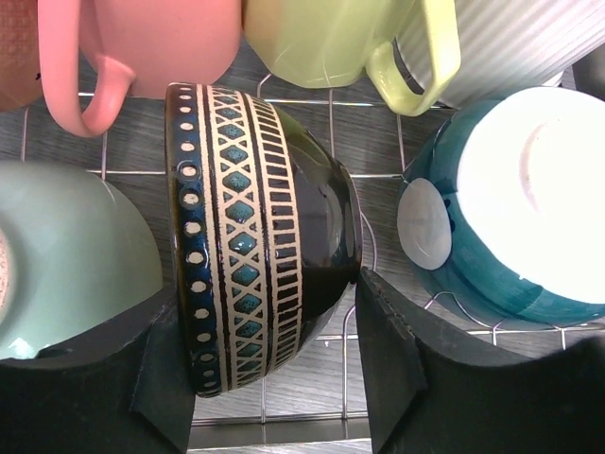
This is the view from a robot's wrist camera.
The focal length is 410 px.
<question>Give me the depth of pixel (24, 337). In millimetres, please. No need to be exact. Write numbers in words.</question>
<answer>One hundred twenty-seven millimetres.</answer>
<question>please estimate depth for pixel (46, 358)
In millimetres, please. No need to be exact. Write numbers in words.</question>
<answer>Sixty-six millimetres.</answer>
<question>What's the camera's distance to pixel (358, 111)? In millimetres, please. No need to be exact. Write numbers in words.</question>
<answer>Two hundred forty-nine millimetres.</answer>
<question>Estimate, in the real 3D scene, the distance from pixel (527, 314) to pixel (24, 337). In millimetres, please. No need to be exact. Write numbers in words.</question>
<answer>One hundred eighty-five millimetres.</answer>
